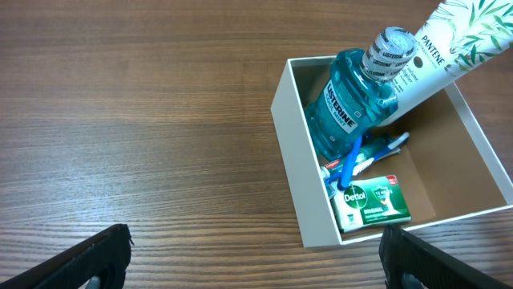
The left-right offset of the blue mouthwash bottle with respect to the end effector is 9.0 centimeters right.
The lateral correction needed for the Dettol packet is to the right.
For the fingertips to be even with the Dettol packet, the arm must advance 16.4 centimeters.
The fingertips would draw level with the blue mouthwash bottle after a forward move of 15.9 centimeters.
